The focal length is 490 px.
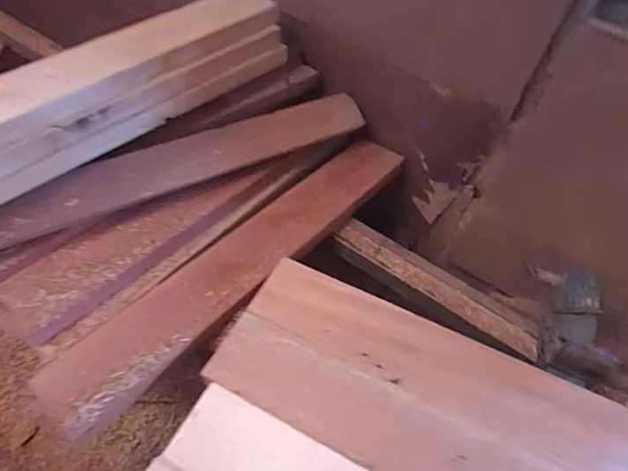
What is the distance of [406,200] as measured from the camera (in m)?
1.118

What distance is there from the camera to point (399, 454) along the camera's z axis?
57.5cm

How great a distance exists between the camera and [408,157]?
1.051 meters

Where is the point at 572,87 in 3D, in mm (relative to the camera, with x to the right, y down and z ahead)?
(416, -241, 829)

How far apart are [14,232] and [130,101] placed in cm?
25.9

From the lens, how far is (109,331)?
0.667 metres

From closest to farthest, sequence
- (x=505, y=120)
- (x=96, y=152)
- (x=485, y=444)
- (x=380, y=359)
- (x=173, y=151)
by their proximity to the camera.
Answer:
(x=485, y=444) → (x=380, y=359) → (x=96, y=152) → (x=173, y=151) → (x=505, y=120)

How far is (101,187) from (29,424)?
1.612 ft

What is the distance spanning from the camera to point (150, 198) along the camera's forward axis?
0.775m

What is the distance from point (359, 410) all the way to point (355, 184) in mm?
477

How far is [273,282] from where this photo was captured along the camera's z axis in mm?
726

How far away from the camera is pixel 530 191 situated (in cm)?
96.7

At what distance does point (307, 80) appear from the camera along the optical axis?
101.6 centimetres

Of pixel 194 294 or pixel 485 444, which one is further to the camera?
pixel 194 294

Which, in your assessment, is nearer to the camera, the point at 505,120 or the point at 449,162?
the point at 505,120

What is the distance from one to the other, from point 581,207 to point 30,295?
0.926 m

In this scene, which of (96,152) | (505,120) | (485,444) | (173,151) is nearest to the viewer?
(485,444)

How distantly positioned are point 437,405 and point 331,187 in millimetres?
468

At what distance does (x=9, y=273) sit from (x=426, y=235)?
85.3 centimetres

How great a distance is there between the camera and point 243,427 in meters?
0.591

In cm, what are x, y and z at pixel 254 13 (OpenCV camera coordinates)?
(-11.3, -41.9, 91.6)

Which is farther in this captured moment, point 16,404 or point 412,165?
point 412,165

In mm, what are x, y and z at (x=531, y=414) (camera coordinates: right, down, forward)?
(256, 212, 601)
